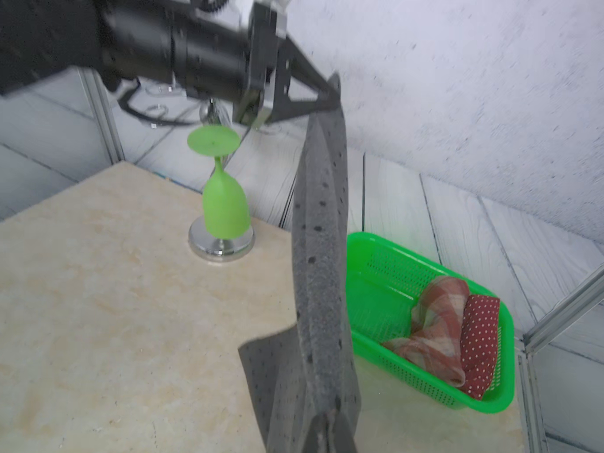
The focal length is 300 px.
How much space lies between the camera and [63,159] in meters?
0.767

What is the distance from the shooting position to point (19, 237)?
0.639 metres

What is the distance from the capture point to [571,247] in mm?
529

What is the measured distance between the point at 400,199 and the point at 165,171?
625 mm

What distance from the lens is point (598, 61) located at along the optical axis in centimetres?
39.8

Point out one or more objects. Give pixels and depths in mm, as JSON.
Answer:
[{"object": "green basket", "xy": [370, 255], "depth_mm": 670}, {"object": "upturned green goblet", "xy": [223, 208], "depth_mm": 526}, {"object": "red-brown plaid skirt", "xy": [439, 319], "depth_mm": 500}]

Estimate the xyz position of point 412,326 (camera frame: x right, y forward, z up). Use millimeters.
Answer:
(233, 591, -197)

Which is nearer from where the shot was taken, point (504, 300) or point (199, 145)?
point (199, 145)

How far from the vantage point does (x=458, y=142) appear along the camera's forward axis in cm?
53.7

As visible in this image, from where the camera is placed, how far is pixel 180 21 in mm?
249

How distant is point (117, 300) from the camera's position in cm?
56.6

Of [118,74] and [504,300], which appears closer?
[118,74]

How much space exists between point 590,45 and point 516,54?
89 mm

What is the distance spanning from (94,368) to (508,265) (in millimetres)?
784

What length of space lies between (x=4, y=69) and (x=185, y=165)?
0.620m

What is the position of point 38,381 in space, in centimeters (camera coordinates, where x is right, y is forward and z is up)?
(-38.0, 46.0, -21.2)

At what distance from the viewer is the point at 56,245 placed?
24.96 inches

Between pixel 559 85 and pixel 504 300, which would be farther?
pixel 504 300
